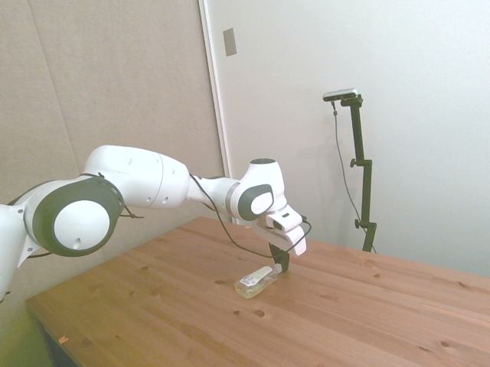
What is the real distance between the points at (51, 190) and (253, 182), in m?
0.42
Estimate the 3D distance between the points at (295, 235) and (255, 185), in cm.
16.9
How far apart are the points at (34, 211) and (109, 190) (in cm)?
9.7
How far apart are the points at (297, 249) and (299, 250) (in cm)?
0.8
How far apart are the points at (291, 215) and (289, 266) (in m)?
0.19
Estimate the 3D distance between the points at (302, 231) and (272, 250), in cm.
14.9
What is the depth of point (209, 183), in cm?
76.8
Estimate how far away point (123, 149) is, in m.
0.51
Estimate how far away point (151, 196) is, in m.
0.53
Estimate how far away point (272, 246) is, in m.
0.88
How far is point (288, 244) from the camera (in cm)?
79.0
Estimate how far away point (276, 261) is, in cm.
89.4
